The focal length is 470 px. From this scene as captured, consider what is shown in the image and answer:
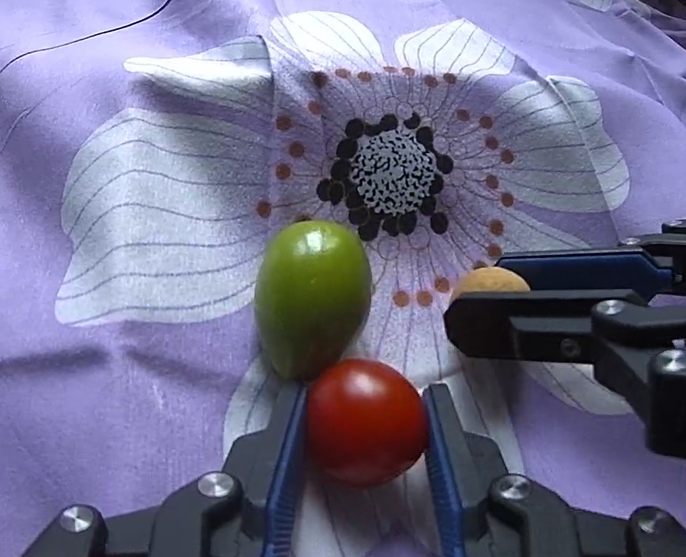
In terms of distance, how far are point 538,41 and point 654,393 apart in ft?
0.97

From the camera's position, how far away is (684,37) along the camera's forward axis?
1.181ft

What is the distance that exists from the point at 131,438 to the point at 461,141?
0.500 feet

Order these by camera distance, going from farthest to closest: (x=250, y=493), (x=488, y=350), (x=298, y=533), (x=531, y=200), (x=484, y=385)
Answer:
1. (x=531, y=200)
2. (x=484, y=385)
3. (x=488, y=350)
4. (x=298, y=533)
5. (x=250, y=493)

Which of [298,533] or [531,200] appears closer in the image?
[298,533]

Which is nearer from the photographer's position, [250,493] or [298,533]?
[250,493]

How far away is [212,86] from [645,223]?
186mm

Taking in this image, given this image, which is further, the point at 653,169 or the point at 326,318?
the point at 653,169

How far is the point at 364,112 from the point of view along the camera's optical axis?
165mm

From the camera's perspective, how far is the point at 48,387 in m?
0.10

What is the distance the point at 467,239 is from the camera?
16.5 cm

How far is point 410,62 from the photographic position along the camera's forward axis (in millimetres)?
182

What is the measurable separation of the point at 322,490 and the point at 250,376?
35 mm

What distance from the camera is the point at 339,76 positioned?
166 millimetres

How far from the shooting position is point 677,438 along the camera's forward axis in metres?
0.06

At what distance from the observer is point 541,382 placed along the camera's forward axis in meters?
0.14

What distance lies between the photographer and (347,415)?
101 millimetres

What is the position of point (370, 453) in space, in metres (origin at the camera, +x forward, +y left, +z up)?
(0.099, -0.006, -0.039)

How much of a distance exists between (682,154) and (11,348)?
29.2 cm

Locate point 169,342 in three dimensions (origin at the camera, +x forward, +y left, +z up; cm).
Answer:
(10.7, 4.2, -1.5)

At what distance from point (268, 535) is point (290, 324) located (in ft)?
0.19

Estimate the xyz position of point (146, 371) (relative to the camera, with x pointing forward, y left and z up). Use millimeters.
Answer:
(100, 45, -21)

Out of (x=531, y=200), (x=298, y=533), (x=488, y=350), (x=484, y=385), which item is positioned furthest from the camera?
(x=531, y=200)
